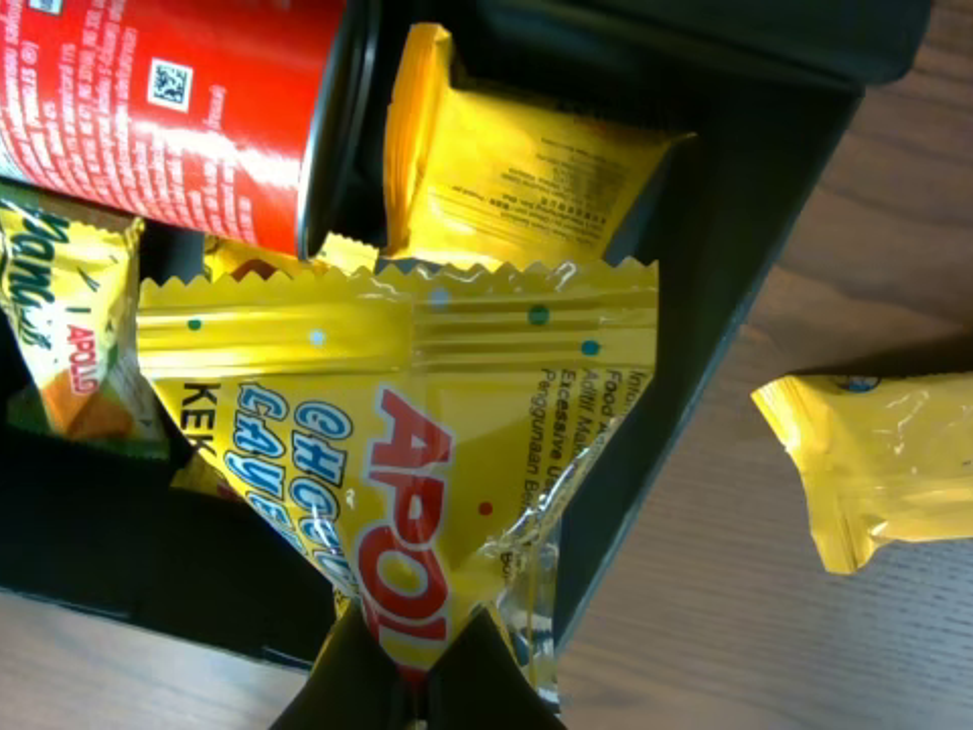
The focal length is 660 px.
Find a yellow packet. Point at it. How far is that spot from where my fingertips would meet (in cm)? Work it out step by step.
Where the fingertips would meet: pixel (404, 603), depth ≈ 9.5 cm
Yellow packet: pixel (923, 453), depth ≈ 19.2 cm
Ahead = object depth − fingertip depth = 19.2 − 9.5 = 9.7 cm
Right of the fingertips ≈ 15.3 cm
Down from the fingertips ≈ -0.8 cm
Distance = √(ahead² + right² + down²) = √(9.7² + 15.3² + (-0.8)²) = 18.1 cm
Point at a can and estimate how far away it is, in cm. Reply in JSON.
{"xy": [165, 108], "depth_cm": 12.7}
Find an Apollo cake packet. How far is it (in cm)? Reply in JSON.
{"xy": [400, 402], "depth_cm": 7.4}
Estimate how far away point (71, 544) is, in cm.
20.3
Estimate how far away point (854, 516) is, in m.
0.20
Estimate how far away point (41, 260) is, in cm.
17.0
